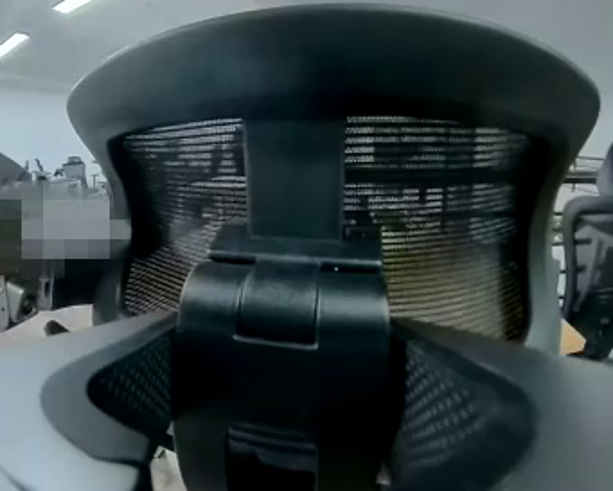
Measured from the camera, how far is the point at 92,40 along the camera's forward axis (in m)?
3.106

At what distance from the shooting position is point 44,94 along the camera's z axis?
11.740ft

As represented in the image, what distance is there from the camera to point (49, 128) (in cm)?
388.3

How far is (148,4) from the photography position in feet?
8.224

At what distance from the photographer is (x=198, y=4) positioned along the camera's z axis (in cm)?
274.5
